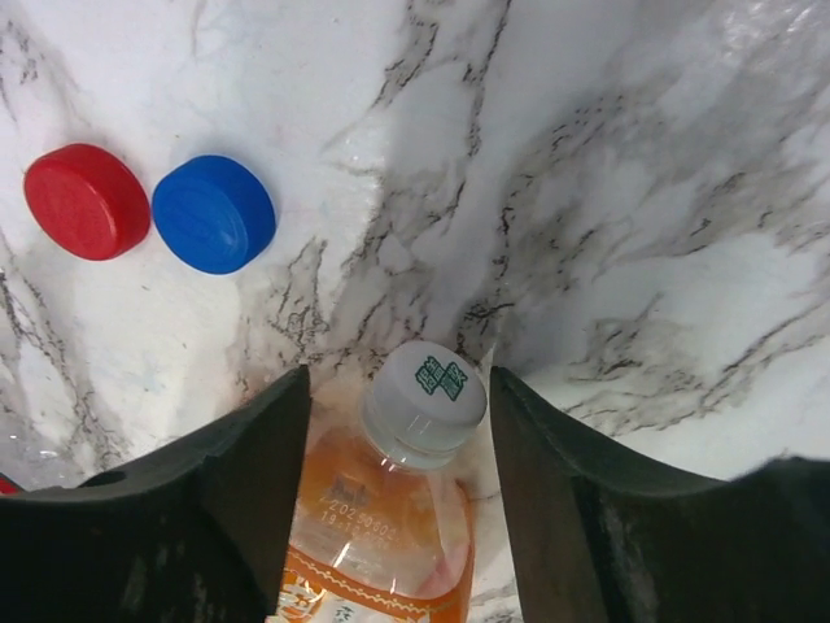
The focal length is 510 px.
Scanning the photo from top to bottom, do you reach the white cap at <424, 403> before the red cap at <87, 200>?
no
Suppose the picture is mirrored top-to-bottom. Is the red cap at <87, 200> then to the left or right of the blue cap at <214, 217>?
left
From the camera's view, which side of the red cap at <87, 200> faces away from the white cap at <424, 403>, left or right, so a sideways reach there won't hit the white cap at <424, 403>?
left
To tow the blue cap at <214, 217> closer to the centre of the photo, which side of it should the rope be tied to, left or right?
right
